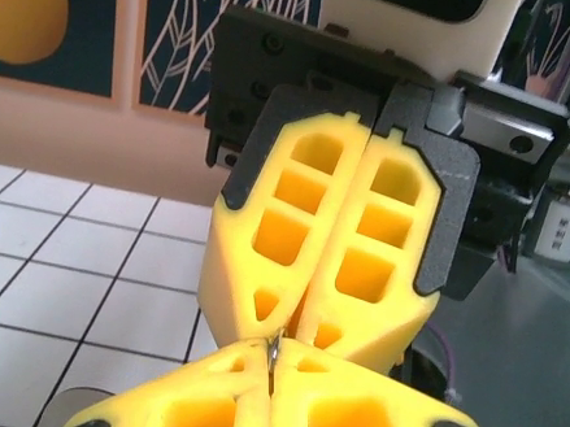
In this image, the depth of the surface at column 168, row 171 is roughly 78.1 centimetres.
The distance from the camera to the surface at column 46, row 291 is 52.6 centimetres.
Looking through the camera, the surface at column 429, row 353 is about 56.7 centimetres away.
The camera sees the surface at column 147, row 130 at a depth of 75.5 centimetres.
